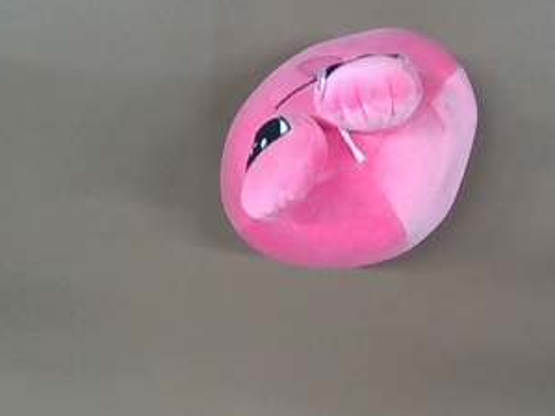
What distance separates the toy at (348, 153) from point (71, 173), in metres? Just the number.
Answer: 0.276
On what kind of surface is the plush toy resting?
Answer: On a plain, greyish-brown surface
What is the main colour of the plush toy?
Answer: The plush toy is mainly pink.
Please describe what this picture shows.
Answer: The picture shows a rounded pink plush toy with black eyes and two protruding, padded parts, resting alone on a plain greyish-brown surface.
